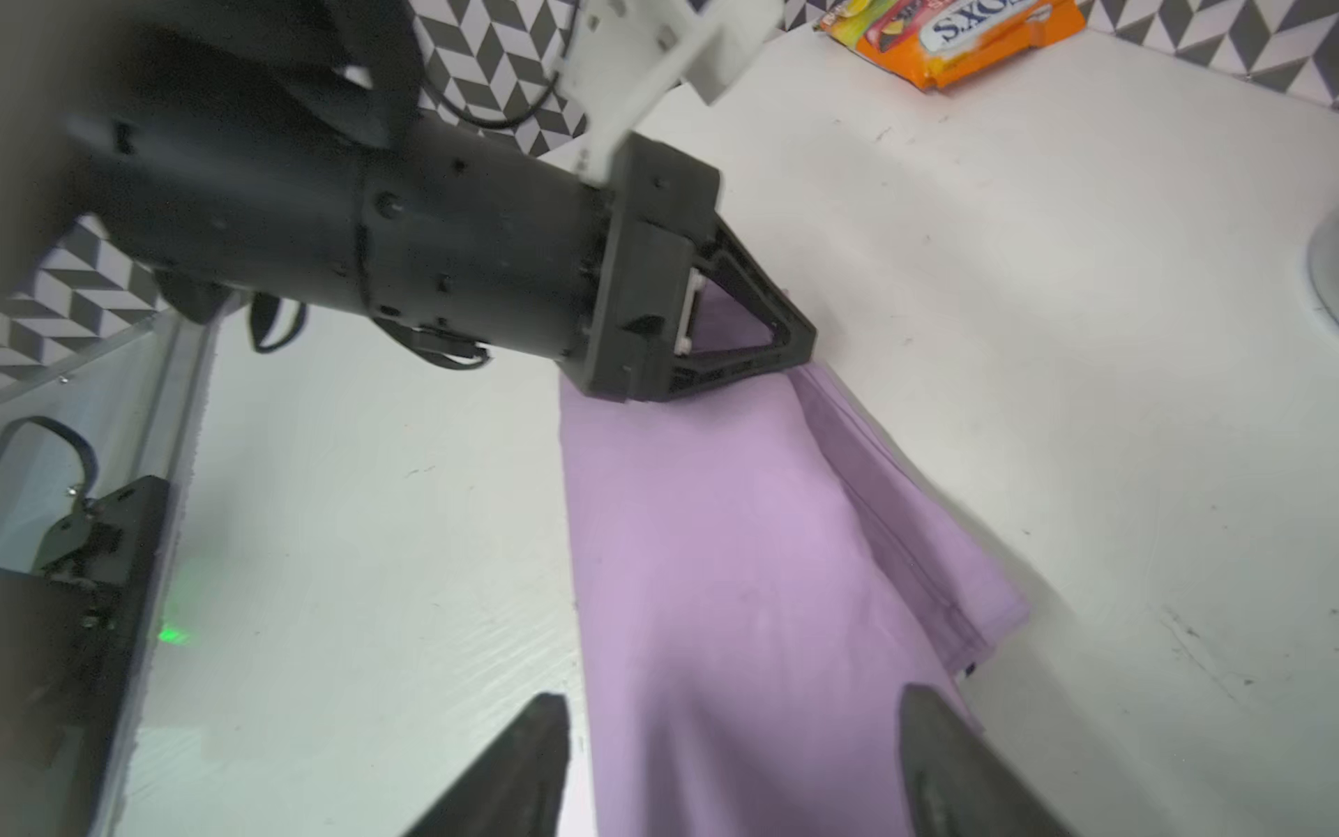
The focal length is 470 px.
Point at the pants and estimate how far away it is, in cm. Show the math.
Pixel: (724, 543)
Edge pixels: (578, 617), (1016, 590)
Apparent size = sqrt((1016 - 578)^2 + (617 - 590)^2) = 439 px
Real size ≈ 15.0 cm
Distance from the camera = focal length * real size / apparent size = 470 * 15.0 / 439 = 16.1 cm
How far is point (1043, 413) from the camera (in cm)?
20.4
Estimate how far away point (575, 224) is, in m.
0.129
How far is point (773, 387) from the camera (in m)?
0.184
